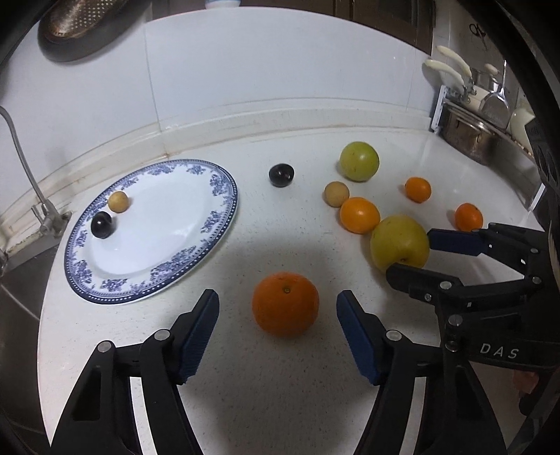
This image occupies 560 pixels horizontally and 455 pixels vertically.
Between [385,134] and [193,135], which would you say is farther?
[385,134]

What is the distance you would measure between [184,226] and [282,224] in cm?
9.5

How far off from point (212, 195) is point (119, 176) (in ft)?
0.74

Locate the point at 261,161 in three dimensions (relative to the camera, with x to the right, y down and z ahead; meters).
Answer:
(-0.022, -0.107, 0.289)

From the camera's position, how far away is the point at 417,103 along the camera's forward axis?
43.0 cm

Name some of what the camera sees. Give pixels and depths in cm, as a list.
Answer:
- big orange [285,303]: 11.3 cm

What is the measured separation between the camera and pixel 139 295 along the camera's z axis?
0.437 ft

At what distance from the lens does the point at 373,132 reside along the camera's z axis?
15.70 inches

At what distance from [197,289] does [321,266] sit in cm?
9.9

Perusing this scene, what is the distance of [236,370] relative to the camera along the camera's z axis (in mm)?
115

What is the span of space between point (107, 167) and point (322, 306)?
39.4cm

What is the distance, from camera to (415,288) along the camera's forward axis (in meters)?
0.10

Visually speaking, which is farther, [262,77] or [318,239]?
[262,77]

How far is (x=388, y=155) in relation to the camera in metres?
0.32

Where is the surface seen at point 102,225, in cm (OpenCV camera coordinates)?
(-18.8, -1.3, 17.5)

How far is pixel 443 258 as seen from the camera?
171 millimetres

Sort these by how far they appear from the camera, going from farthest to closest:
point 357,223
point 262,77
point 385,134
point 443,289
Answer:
point 385,134 → point 262,77 → point 357,223 → point 443,289

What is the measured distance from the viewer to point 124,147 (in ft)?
0.89
